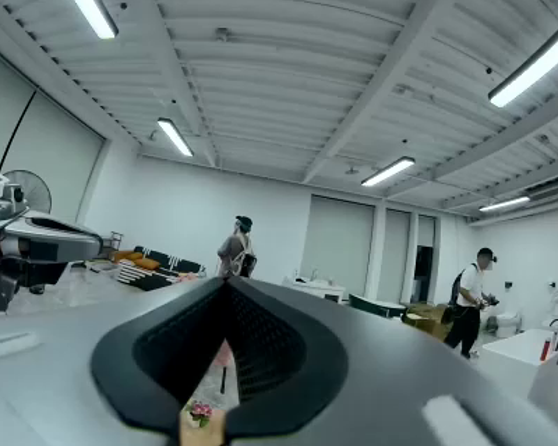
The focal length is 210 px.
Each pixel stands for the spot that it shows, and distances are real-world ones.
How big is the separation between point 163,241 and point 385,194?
189.35 inches

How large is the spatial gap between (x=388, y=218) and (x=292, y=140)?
127.65 inches

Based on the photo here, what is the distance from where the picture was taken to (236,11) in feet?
3.371

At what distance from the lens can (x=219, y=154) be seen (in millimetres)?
3839

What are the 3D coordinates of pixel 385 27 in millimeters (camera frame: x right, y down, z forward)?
(843, -1300, 1065)

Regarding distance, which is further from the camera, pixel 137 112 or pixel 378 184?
pixel 378 184

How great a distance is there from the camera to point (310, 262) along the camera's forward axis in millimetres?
4502

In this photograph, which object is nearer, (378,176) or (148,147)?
(378,176)

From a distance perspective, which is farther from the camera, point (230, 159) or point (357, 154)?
point (230, 159)

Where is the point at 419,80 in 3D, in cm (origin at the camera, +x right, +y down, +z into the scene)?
(131.1, -116.4, 149.3)

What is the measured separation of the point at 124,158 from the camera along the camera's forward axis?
11.595ft

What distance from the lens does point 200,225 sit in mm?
4152

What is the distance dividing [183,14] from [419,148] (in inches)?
125.32

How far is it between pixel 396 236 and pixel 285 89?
4346 millimetres

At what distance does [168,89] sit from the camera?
197.5 centimetres

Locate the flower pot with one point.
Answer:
(200, 414)

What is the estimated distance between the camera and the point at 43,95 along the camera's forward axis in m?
1.403

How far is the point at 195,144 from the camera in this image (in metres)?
3.523
